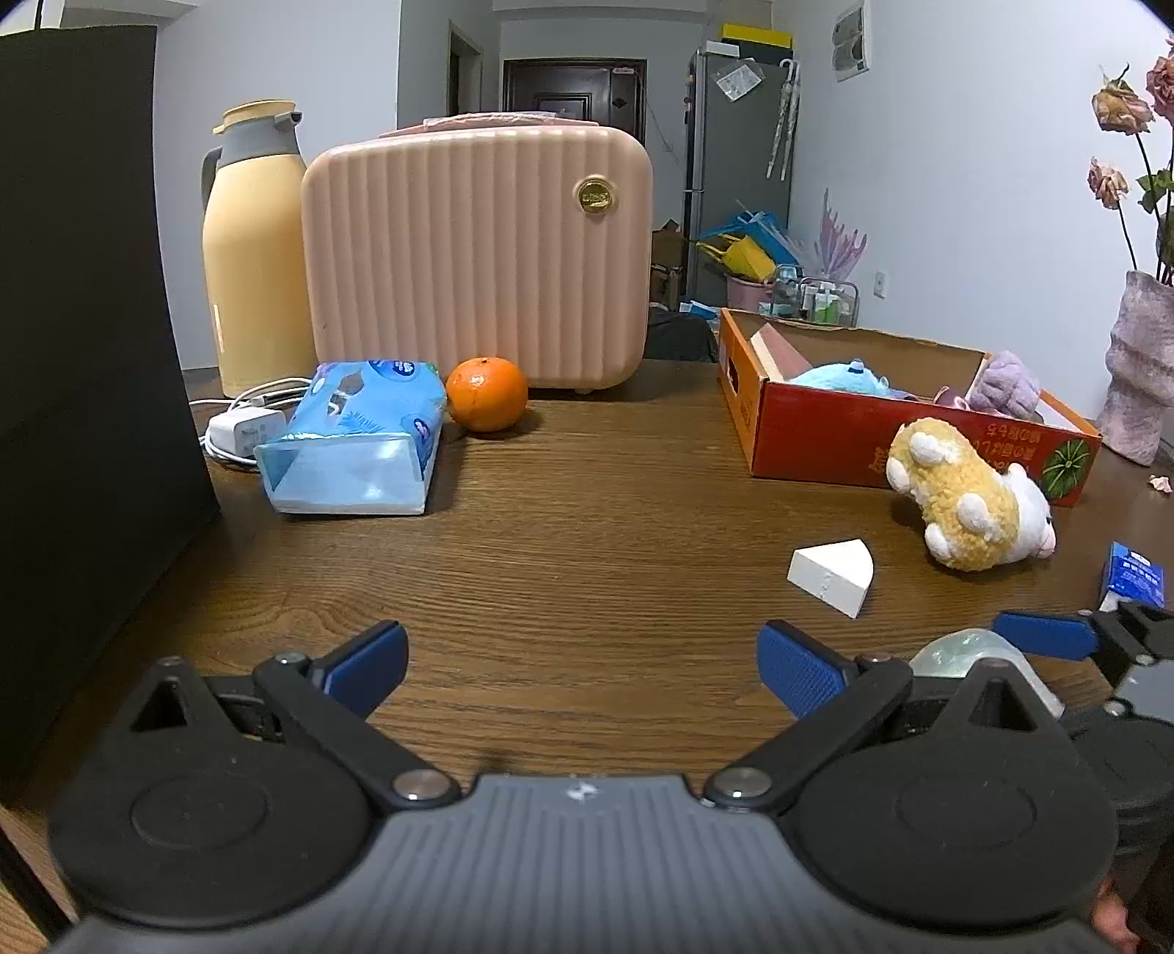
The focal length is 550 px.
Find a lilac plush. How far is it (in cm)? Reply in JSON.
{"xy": [1009, 389], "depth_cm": 33.4}
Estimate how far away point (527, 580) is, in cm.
27.2
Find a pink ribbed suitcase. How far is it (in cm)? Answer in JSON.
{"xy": [491, 233], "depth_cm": 39.6}
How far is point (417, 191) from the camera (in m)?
0.377
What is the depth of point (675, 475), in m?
0.366
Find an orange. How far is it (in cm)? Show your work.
Position in the image: (486, 389)
Opposite edges: (482, 357), (493, 431)
Apparent size = sqrt((493 - 482)**2 + (431 - 357)**2) = 75 px
Actual size ~ 5.7 cm
Depth = focal length * actual size / apparent size = 550 * 5.7 / 75 = 41.8 cm
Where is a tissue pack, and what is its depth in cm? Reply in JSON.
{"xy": [356, 448], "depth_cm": 29.1}
